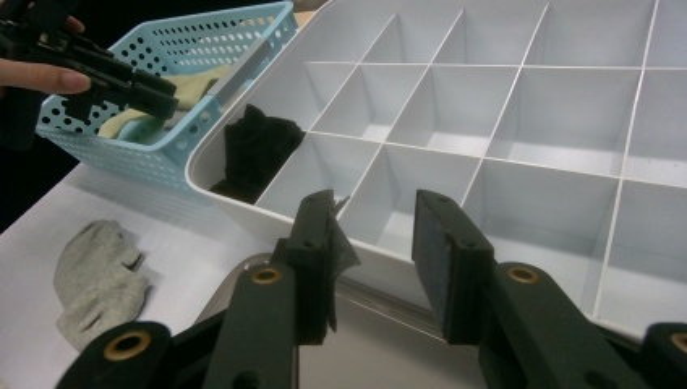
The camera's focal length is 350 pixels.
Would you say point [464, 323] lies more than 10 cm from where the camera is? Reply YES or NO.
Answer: NO
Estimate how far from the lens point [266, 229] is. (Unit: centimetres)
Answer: 22.3
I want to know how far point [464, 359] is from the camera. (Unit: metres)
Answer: 0.175
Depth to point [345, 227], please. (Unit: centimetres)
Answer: 20.3
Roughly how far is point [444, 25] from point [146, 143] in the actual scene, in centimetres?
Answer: 36.5
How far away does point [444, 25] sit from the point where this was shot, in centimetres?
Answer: 30.1
